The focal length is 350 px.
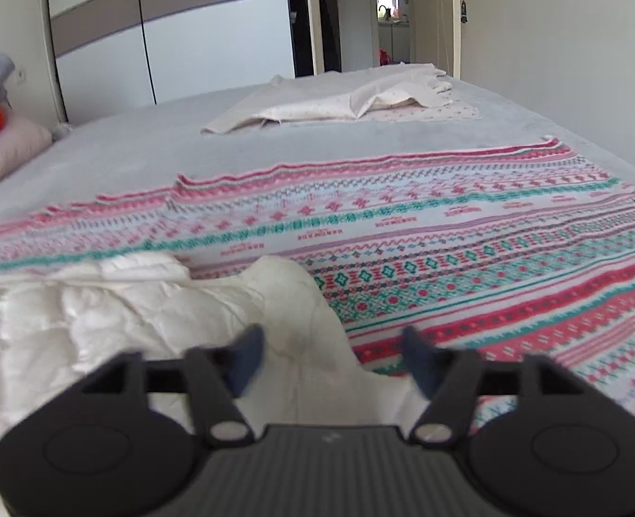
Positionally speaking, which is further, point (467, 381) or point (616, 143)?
point (616, 143)

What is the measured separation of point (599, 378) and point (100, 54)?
2.489m

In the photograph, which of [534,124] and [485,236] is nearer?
[485,236]

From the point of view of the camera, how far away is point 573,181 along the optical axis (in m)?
0.349

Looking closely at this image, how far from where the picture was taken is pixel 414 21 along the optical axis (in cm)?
199.9

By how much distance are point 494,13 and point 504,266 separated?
66.21 inches

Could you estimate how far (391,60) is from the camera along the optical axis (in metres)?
3.697

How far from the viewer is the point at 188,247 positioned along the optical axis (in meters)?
0.316

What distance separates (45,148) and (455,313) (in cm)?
138.4

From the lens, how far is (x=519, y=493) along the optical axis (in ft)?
0.120

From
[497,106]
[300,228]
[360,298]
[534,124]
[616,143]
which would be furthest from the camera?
[616,143]

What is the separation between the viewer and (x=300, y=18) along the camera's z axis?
5.354 feet

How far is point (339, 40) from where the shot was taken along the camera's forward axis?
308.9cm

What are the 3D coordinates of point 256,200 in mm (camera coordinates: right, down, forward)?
(-69, -64, 381)

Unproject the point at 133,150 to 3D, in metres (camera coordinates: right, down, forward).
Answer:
(-0.394, -0.226, 0.641)

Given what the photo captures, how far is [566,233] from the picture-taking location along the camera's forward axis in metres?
0.267

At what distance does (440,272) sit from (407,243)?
0.152 feet
